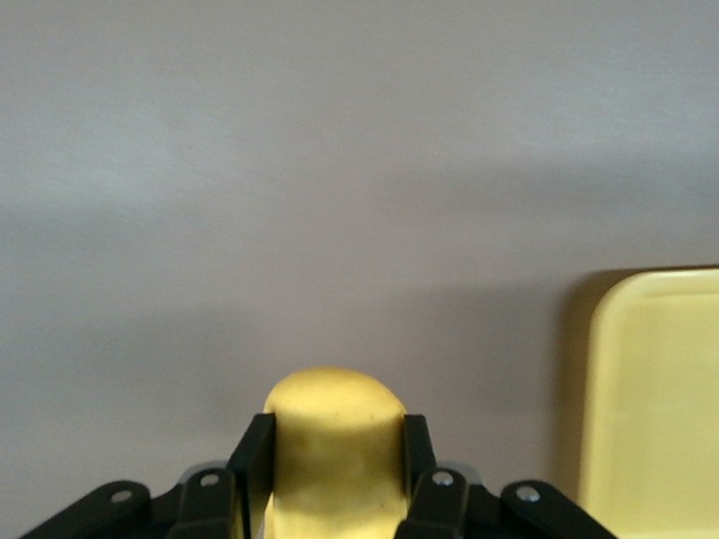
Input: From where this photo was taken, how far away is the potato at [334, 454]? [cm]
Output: 15.1 centimetres
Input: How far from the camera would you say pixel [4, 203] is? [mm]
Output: 322 millimetres
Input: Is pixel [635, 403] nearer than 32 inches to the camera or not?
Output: yes
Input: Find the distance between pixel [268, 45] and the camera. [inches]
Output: 11.8 inches
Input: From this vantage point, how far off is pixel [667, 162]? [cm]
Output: 30.6 centimetres
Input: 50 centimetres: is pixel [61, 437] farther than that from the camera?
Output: no
